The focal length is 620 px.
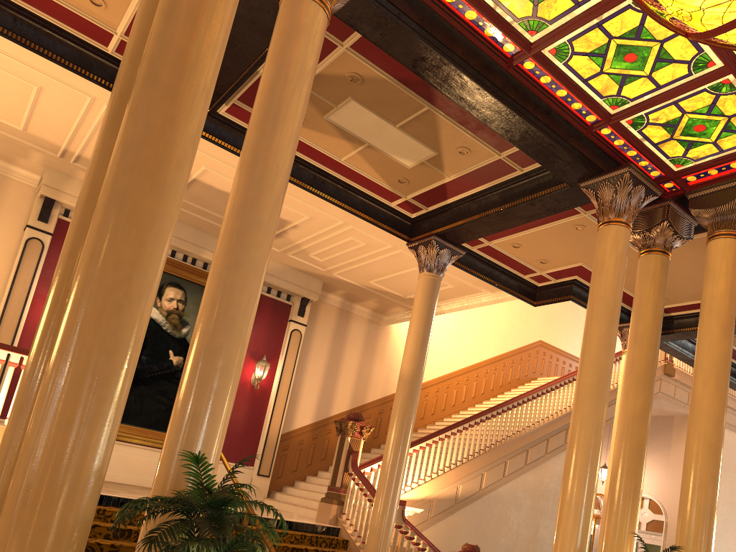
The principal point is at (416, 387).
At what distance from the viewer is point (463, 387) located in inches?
651

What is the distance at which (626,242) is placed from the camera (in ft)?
22.1

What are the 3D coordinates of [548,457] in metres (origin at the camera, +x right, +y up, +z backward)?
(2.72, -1.44, -12.85)

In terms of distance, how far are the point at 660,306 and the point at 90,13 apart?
6.76 metres

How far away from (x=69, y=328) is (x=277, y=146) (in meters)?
2.08

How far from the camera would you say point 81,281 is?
2.76m

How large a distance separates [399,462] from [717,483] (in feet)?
13.5

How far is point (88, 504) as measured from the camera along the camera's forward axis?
106 inches

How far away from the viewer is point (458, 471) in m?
11.2

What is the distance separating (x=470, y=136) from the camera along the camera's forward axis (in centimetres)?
708

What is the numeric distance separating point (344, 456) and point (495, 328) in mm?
8832

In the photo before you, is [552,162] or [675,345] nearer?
[552,162]

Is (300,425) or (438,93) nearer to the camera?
(438,93)

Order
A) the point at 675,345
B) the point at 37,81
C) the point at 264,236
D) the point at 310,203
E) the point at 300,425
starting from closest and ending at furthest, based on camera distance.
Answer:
the point at 264,236, the point at 37,81, the point at 310,203, the point at 675,345, the point at 300,425

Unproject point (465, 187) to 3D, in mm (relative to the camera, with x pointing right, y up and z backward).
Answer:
(600, 2637, -8264)

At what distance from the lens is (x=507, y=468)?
1205 centimetres

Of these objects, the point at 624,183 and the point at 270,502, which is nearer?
the point at 624,183

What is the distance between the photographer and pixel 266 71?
430 centimetres

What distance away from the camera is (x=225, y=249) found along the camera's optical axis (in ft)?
13.2

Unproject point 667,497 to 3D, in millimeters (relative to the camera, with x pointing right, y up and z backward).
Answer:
(6798, -2981, -16878)

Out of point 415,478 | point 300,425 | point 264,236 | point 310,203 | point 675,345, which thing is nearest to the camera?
point 264,236

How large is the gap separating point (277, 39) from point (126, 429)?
27.9ft

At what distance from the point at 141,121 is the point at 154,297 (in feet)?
2.66
